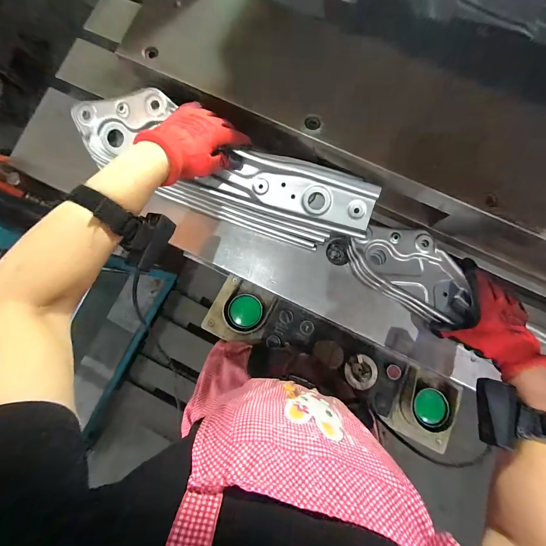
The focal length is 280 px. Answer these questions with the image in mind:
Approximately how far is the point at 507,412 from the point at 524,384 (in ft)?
0.17

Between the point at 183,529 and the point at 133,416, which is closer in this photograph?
the point at 183,529

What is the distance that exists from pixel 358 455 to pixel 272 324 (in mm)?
377

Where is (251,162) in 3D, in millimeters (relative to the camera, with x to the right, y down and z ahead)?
(-32, -158, 396)

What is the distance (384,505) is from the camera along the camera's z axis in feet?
0.66

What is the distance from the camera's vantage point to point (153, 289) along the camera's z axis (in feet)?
4.54

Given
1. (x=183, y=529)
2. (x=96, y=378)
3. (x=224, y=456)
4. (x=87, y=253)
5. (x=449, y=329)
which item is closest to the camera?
(x=183, y=529)

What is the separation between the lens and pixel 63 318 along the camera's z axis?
270mm

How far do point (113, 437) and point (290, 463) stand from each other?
1564 millimetres

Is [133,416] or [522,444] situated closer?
[522,444]

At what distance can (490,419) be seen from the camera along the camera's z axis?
12.41 inches

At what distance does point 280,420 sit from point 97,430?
59.85 inches

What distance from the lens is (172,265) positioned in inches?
55.43

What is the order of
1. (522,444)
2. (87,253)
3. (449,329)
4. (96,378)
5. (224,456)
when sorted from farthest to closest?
(96,378), (449,329), (522,444), (87,253), (224,456)

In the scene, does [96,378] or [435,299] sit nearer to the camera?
[435,299]

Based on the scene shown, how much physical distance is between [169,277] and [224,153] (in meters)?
1.17

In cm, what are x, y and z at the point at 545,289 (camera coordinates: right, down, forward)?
(46.3, 2.7, 46.9)

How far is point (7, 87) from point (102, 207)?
95.94 inches

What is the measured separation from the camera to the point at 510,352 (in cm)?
35.5

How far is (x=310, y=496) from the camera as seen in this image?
0.633ft

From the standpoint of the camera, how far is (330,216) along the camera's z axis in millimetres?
396

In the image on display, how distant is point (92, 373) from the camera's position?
1298 mm

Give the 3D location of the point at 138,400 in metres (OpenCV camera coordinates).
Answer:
(-0.696, 0.661, 1.423)
